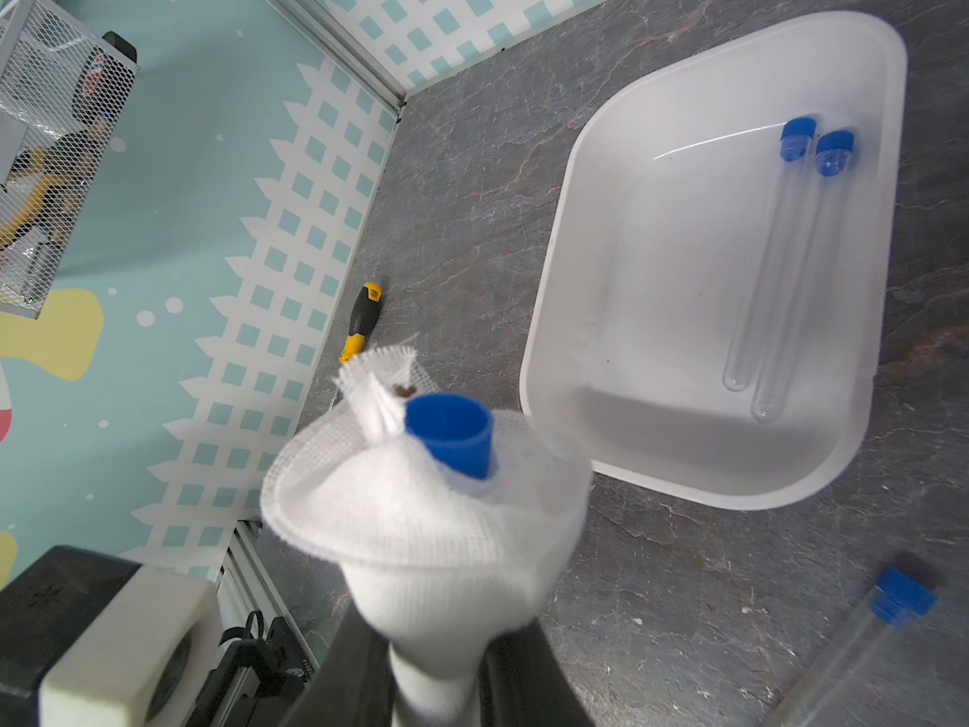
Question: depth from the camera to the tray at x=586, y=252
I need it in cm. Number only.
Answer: 31.0

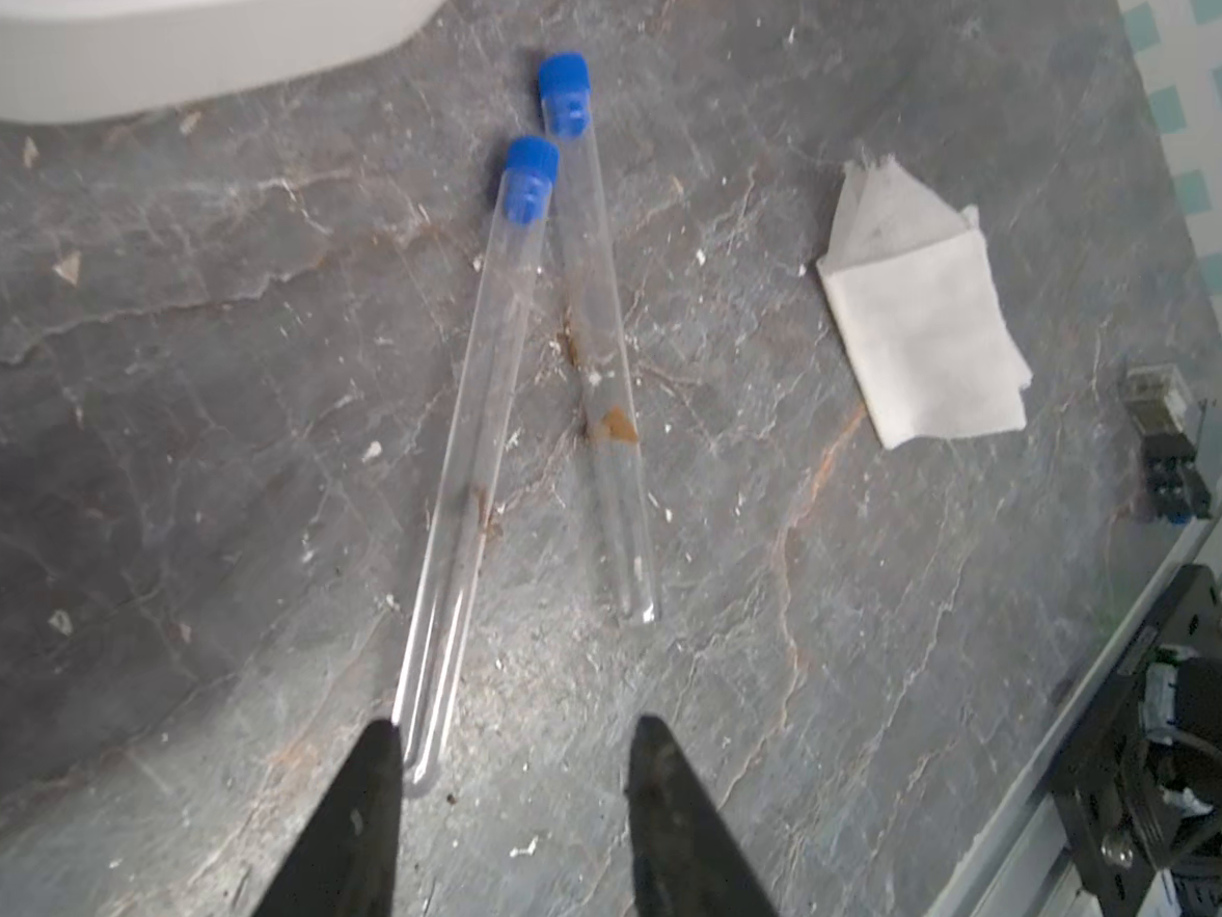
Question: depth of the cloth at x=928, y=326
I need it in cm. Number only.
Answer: 26.5

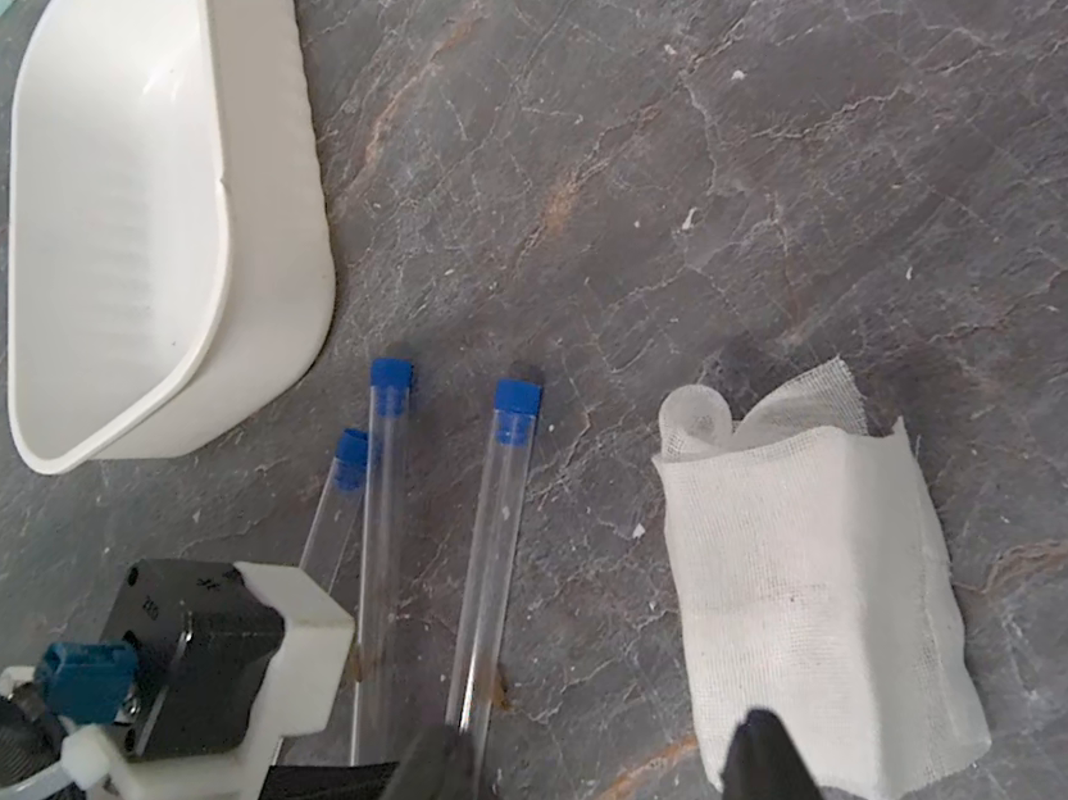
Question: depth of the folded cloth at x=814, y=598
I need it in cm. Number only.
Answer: 20.3

